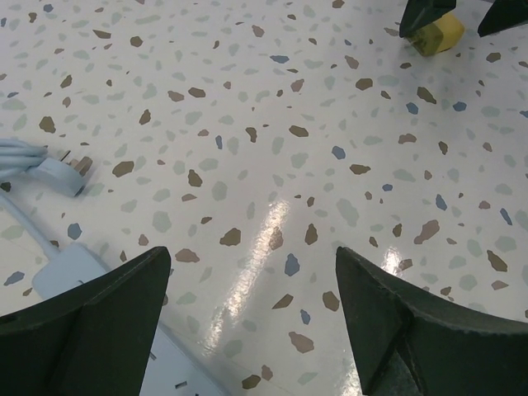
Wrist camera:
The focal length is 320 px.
- Horizontal direction for moving the power strip to the yellow charger block at (x=440, y=35)? (left/right)
- right
- If a person carried the yellow charger block at (x=440, y=35) to the power strip, would they be moving it farther from the camera or closer to the camera?
- closer
- To be placed on the power strip, does the yellow charger block at (x=440, y=35) have to go down or up in the frame?
- down
